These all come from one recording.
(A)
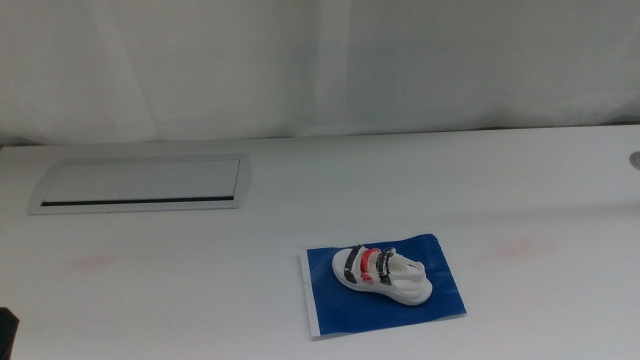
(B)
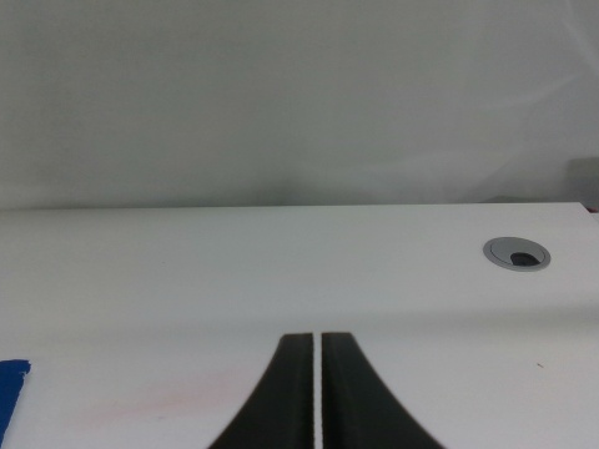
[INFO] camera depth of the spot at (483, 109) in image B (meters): 0.590
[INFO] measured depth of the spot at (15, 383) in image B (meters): 0.367
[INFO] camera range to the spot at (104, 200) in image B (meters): 0.595
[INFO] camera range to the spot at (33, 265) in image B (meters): 0.493
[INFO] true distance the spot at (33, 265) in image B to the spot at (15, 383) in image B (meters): 0.151
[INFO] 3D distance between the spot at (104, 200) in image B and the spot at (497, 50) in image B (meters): 0.428
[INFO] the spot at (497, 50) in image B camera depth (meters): 0.561
